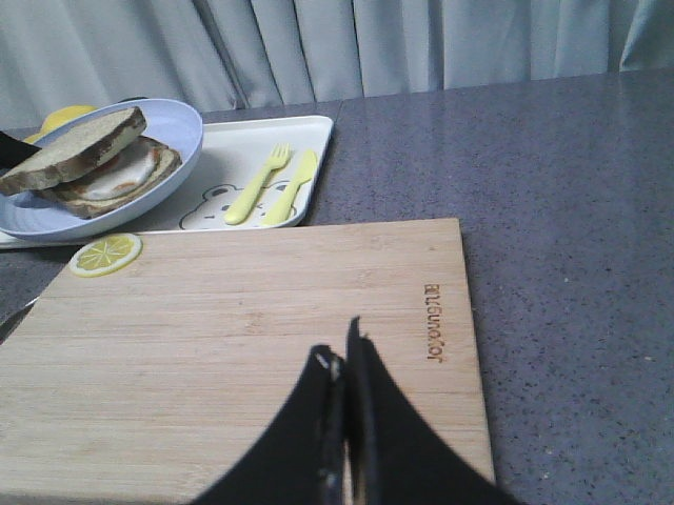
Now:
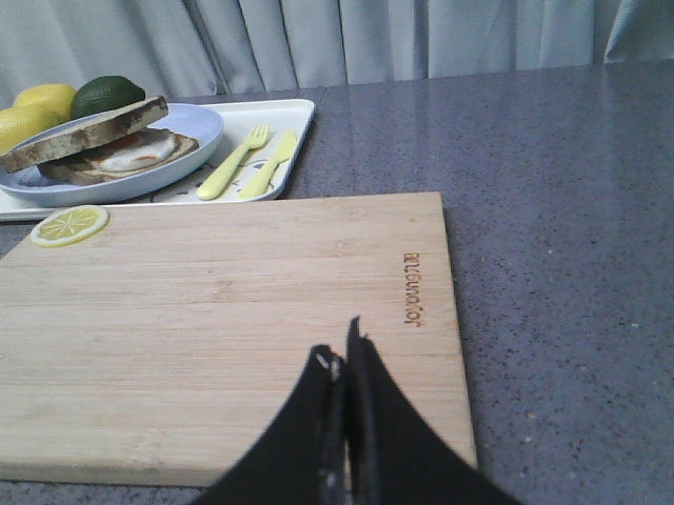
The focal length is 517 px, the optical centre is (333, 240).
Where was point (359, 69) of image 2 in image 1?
[375, 81]
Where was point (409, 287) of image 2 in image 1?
[430, 321]
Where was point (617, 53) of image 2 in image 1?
[633, 60]
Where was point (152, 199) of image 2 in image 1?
[180, 225]
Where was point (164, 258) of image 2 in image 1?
[197, 289]
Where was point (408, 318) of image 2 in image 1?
[430, 353]
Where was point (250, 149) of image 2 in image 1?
[272, 170]
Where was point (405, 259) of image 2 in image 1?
[426, 291]
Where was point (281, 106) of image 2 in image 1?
[300, 122]
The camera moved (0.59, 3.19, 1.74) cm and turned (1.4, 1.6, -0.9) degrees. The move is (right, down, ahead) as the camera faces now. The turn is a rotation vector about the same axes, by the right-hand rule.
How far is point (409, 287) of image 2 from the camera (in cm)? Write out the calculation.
In image 1: (430, 321)
Lens distortion: small
Without the rotation = (430, 321) rotated by (-1.4, -1.6, 0.9) degrees = (414, 335)
Disparity in y = 335 - 287 = 48 px
Pixels from centre = 335 - 240 = 95 px
Depth = (focal length * move down - pixels from centre * move ahead) / disparity = (517 * 3.19 - 95 * 1.74) / 48 = (1649.23 - 165.3) / 48 = 1483.93 / 48 = 30.9 cm
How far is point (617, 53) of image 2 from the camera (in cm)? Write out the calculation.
In image 1: (633, 60)
Lens distortion: small
Without the rotation = (633, 60) rotated by (-1.4, -1.6, 0.9) degrees = (614, 81)
Disparity in y = 81 - 53 = 28 px
Pixels from centre = 81 - 240 = -159 px
Depth = (focal length * move down - pixels from centre * move ahead) / disparity = (517 * 3.19 - (-159) * 1.74) / 28 = (1649.23 - (-276.66)) / 28 = 1925.89 / 28 = 68.8 cm
